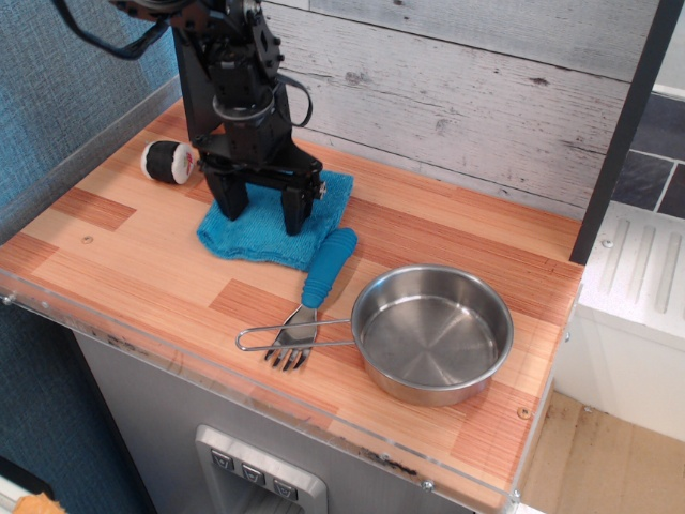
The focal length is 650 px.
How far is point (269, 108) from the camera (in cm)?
42.7
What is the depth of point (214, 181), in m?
0.48
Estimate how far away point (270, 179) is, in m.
0.47
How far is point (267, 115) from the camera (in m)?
0.44
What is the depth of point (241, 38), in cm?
37.8
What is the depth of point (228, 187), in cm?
49.5
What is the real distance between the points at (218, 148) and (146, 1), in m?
0.17
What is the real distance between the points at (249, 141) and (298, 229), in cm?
8.0
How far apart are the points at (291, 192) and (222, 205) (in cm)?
7.3
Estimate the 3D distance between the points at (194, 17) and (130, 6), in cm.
3.2
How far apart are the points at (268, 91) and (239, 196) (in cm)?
10.6
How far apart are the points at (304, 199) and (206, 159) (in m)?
0.08
